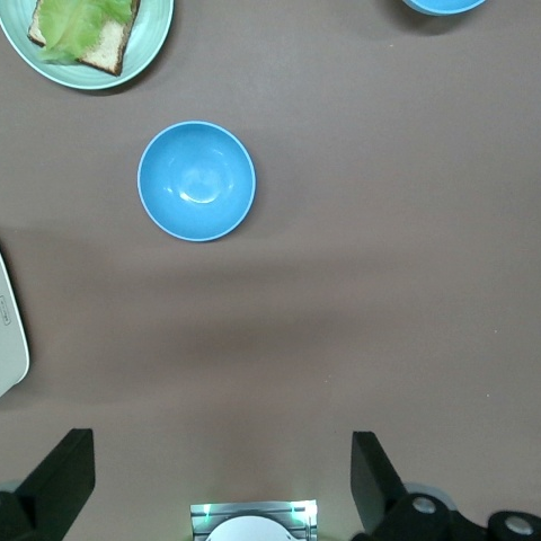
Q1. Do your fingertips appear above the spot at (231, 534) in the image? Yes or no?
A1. Yes.

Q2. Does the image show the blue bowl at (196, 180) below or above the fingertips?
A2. Above.

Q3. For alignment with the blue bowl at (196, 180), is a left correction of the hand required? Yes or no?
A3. Yes.

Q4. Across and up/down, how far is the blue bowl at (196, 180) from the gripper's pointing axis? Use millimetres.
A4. Left by 59 mm / up by 145 mm.

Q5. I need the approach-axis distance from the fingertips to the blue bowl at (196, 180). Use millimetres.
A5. 386 mm.

